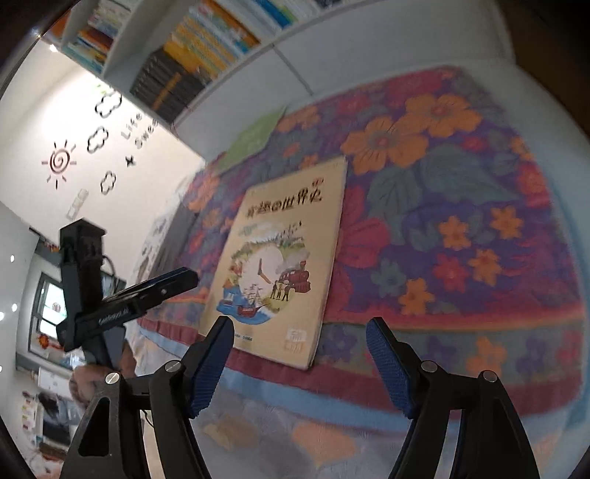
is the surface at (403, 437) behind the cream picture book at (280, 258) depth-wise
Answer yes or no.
No
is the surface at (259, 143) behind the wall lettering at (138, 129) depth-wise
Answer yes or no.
No
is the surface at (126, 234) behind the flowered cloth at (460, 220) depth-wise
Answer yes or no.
Yes
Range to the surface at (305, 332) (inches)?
7.1 in
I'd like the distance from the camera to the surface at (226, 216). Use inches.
14.3 in
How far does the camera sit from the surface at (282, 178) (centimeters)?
30.2 cm
